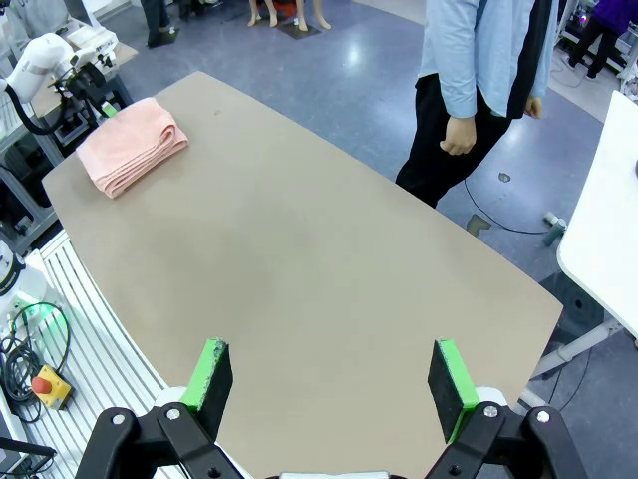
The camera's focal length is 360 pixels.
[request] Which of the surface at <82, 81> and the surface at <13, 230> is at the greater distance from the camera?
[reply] the surface at <13, 230>
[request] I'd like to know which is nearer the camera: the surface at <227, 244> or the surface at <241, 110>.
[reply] the surface at <227, 244>
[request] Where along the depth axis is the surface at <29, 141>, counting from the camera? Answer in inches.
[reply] 60.4 inches
